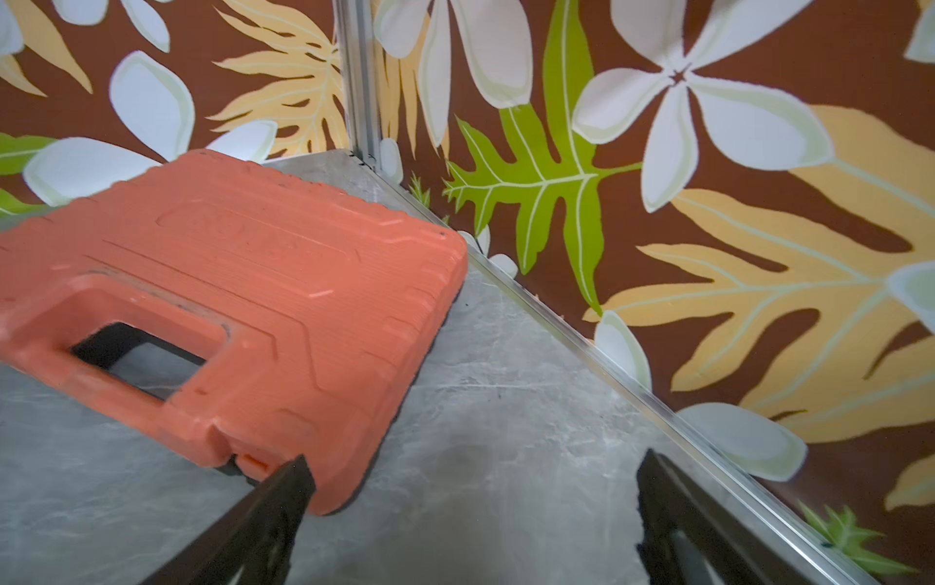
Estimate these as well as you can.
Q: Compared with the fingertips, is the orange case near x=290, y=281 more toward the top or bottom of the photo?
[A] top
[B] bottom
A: [A] top
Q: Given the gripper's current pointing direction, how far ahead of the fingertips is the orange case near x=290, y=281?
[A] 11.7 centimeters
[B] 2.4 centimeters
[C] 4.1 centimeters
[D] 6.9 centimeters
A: [A] 11.7 centimeters
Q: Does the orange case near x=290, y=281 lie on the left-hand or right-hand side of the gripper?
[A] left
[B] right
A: [A] left
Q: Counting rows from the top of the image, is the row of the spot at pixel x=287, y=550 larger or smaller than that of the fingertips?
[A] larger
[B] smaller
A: [A] larger
